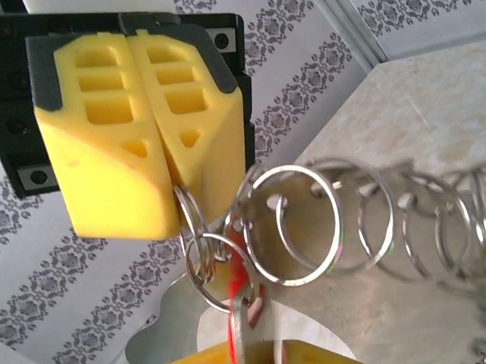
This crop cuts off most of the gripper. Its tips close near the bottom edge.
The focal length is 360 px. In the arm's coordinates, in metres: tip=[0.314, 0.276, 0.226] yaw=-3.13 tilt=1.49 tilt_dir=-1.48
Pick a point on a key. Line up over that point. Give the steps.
Key: at (243, 350)
Where the gripper would land: below the picture
Offset right in the picture ≈ 0.010 m
Offset up in the picture ≈ -0.014 m, after correcting for the viewing angle (in raw pixels, the point is above the landing spot)
Picture right, in the arm's axes = (cos(yaw), sin(yaw)) = (cos(-3.13), sin(-3.13)) = (-1.000, -0.012)
Picture up, in the arm's axes = (-sin(yaw), cos(yaw)) = (0.012, -1.000)
Move = offset right · picture right + offset up · picture up = 0.010 · (-1.000, -0.012) + (-0.014) · (0.012, -1.000) = (-0.010, 0.014) m
Target = tip + move = (0.314, 0.276) + (-0.010, 0.014) = (0.304, 0.290) m
Length of the move = √((-0.010)² + 0.014²) = 0.017 m
Lined up before moving (within 0.02 m)? 0.017 < 0.02, so yes
